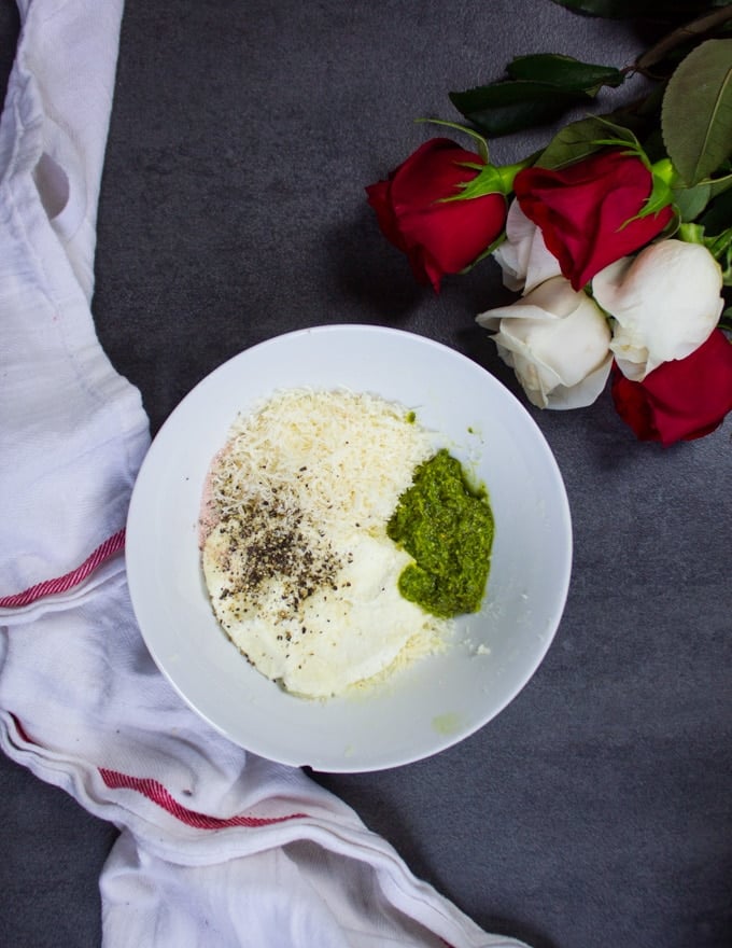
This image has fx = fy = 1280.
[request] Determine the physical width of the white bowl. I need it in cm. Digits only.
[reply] 21.1
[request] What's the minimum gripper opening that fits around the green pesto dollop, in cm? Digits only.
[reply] 4.7
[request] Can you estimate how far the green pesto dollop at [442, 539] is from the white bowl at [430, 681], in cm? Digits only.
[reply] 7.0
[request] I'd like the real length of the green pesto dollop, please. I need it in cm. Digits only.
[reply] 8.0
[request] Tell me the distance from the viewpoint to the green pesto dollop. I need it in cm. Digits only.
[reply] 61.6
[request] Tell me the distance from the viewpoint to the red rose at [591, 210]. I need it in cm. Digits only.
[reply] 54.5
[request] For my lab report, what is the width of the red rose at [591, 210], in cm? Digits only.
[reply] 6.5
